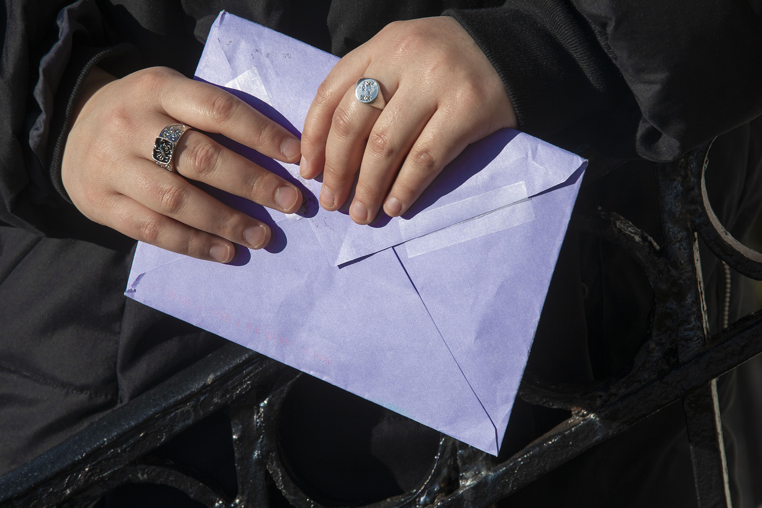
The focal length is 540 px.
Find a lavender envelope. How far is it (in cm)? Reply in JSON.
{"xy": [384, 274], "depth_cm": 26.7}
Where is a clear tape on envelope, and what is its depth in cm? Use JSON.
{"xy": [471, 216], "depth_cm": 25.4}
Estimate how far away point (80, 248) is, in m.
0.36
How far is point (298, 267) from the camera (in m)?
0.28
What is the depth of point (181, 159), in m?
0.28
